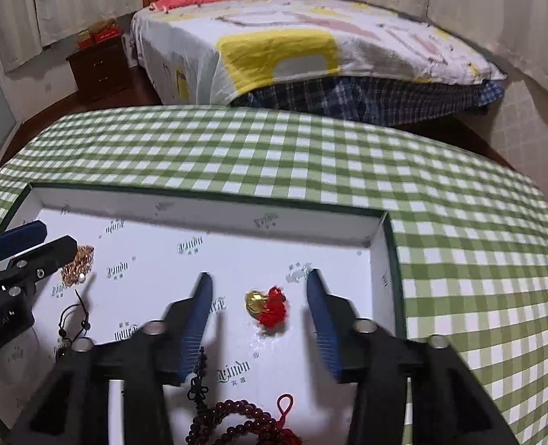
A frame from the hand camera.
Relative to the camera, is point (175, 172) nearer than point (359, 241)? True or false?

false

Relative to the camera, is point (364, 186) nearer than point (436, 238)? True or false?

false

Relative to the camera, is point (264, 296) nearer than point (333, 71)? True or false?

true

